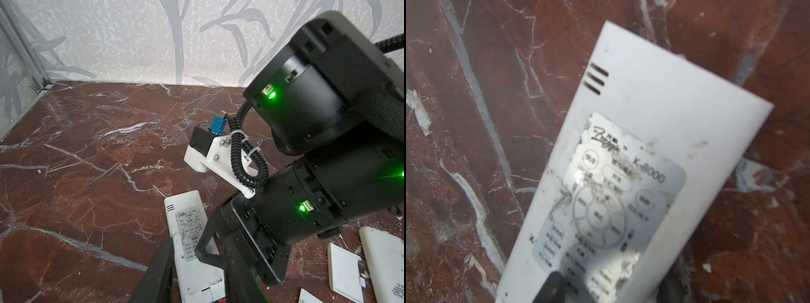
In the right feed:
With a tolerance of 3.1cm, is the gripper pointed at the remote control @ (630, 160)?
nope
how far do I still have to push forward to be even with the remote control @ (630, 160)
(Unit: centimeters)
roughly 0.6cm
